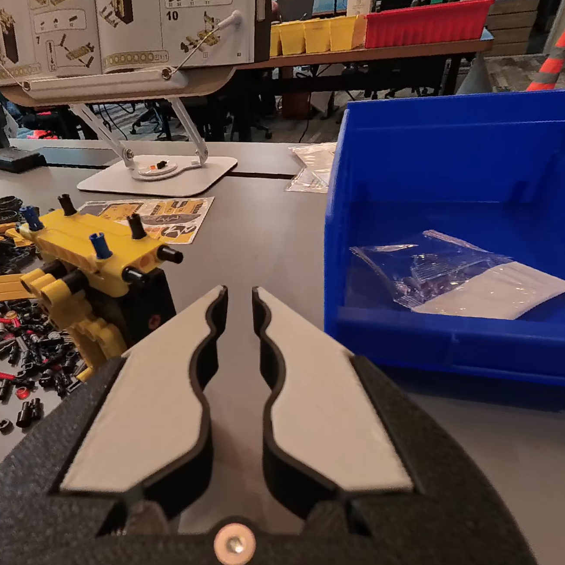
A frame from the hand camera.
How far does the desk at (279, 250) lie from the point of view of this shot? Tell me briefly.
Depth: 14.2 in.
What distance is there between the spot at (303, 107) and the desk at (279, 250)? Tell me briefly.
It comes to 159.8 in.
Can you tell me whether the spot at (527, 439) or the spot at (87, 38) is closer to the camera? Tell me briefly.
The spot at (527, 439) is nearer.
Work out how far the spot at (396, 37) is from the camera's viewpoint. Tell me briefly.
I'd estimate 59.2 in.
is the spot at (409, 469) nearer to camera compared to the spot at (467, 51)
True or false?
True
